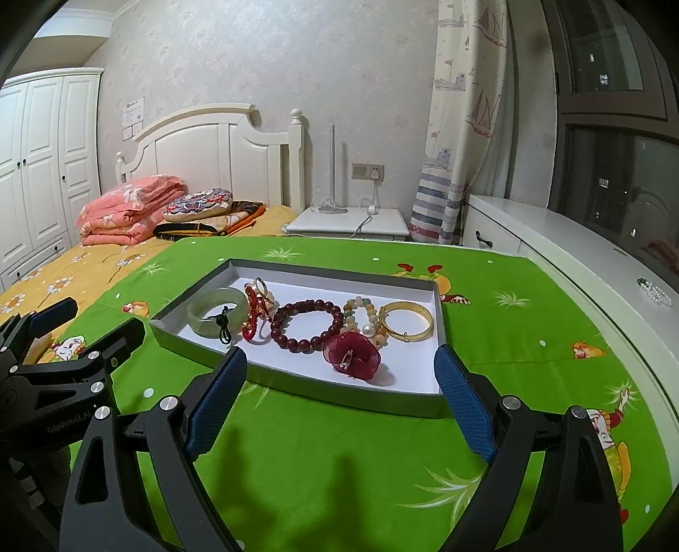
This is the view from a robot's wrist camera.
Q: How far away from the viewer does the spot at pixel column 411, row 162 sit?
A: 50.4 inches
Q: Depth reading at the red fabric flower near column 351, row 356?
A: 8.0 inches
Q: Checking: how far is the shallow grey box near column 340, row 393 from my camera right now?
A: 7.2 inches
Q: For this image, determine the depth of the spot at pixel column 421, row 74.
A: 40.4 inches
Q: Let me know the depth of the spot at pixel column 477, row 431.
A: 2.7 inches
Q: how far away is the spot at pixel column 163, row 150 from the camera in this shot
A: 51.0 inches
